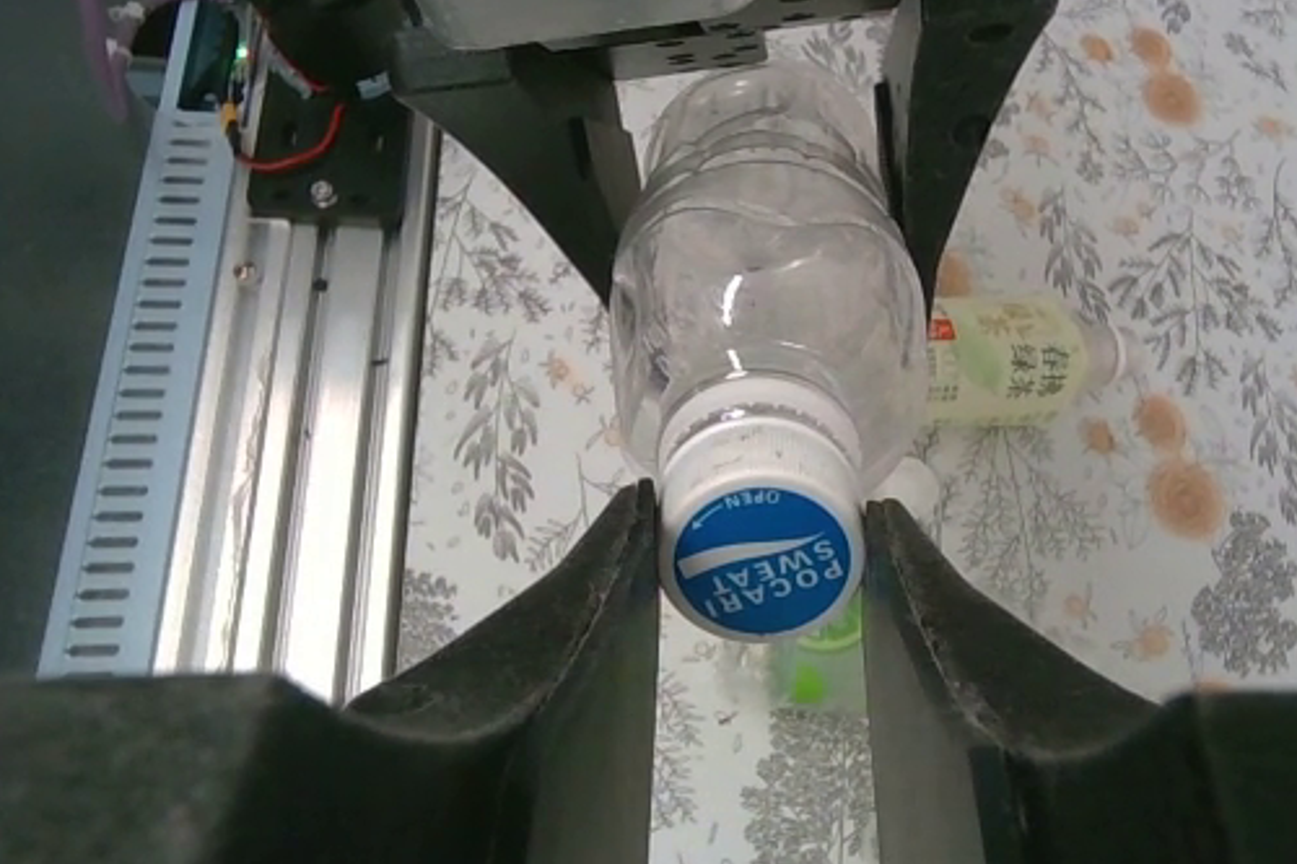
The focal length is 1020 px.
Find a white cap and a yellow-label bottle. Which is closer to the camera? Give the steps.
White cap: pixel (761, 483), depth ≈ 13.5 cm
Yellow-label bottle: pixel (1010, 359), depth ≈ 47.0 cm
Comparison: 13.5 < 47.0
Answer: white cap
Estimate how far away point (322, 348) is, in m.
0.469
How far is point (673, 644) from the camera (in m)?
0.090
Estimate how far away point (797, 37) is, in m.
0.593
